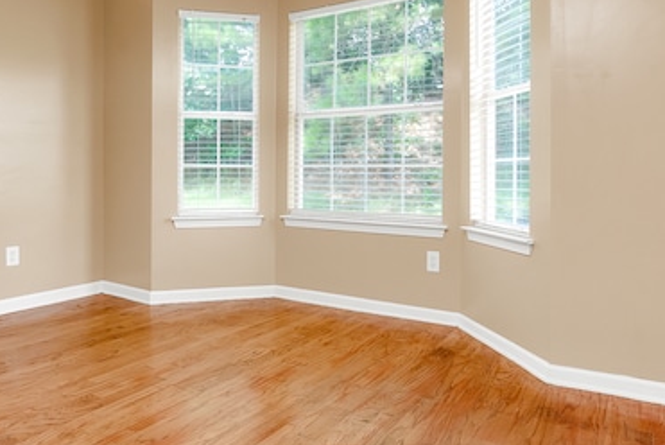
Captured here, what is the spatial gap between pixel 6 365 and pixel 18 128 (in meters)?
1.81

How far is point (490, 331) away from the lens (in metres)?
3.15

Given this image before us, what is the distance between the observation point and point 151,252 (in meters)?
4.03

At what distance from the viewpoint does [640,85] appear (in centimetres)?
226

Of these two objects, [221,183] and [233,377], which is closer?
[233,377]

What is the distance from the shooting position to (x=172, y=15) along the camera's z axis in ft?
12.8

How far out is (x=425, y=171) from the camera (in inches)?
141

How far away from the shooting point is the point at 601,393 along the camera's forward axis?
8.15 feet

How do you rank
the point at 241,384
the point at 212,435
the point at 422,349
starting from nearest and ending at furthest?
the point at 212,435, the point at 241,384, the point at 422,349

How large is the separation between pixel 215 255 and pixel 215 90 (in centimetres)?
130

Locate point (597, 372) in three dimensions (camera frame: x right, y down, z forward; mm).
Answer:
(1233, 687, 2502)

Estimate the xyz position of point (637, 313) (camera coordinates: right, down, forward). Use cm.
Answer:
(136, 40, 238)

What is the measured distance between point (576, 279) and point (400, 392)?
3.22ft

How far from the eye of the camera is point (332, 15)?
3.85 m

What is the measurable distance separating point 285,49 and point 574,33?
229cm

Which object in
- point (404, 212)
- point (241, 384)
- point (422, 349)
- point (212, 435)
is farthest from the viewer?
point (404, 212)

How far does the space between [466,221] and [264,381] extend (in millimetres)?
1600

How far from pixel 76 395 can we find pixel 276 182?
7.11 ft

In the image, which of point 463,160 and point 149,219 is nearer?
point 463,160

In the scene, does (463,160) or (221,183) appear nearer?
(463,160)

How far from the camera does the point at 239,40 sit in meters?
4.05

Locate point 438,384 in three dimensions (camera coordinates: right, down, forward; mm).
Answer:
(510, 773, 2606)

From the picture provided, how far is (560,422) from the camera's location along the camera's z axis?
2.22 meters
